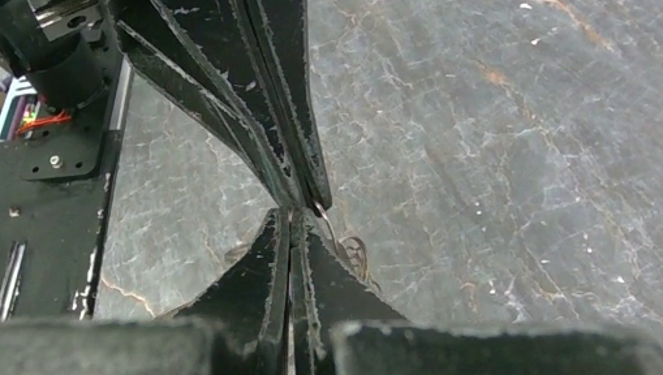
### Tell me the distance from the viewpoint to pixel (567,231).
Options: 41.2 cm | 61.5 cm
41.2 cm

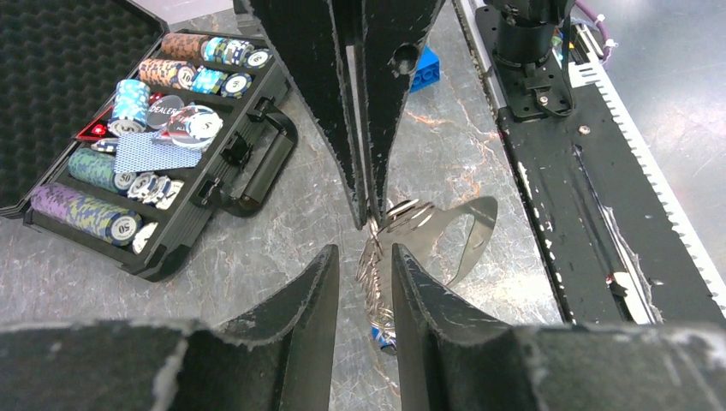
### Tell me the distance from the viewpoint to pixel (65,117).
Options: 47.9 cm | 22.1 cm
47.9 cm

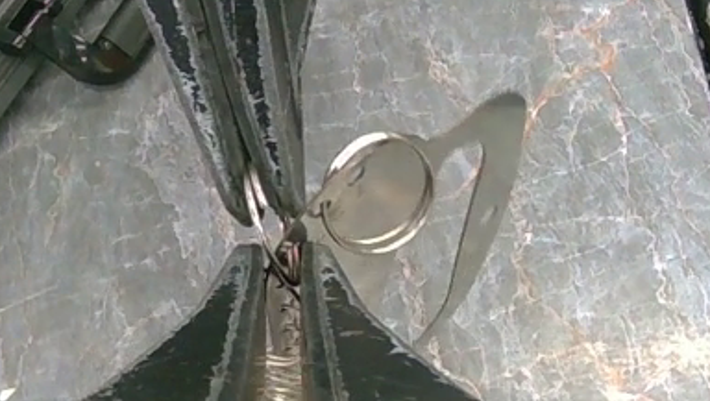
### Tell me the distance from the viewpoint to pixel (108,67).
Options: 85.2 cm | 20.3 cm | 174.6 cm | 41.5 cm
41.5 cm

